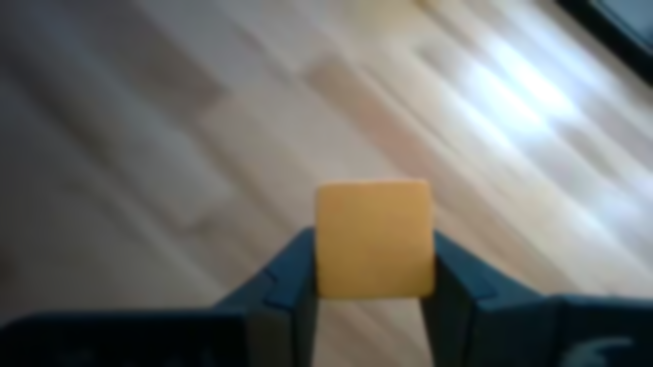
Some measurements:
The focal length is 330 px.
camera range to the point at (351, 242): 84 millimeters
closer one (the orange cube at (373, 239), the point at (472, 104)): the orange cube at (373, 239)
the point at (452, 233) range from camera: 229 millimeters
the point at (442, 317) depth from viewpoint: 78 millimeters
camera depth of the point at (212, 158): 203 millimeters
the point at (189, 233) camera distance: 186 millimeters
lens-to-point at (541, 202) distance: 257 millimeters
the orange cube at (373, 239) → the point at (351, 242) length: 6 millimeters
